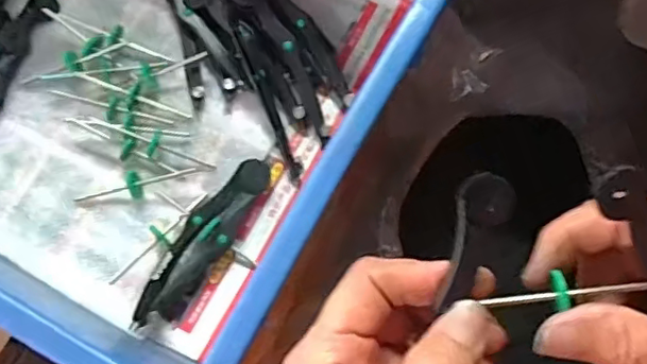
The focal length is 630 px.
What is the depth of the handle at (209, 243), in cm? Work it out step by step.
Endpoints: (254, 158), (144, 326)
Real size ≈ 11.4 cm
Size in the image = √((254 - 144)² + (326 - 158)²) = 201 px
Depth = focal length · real size / size in the image = 630 · 11.4 / 201 = 35.7 cm
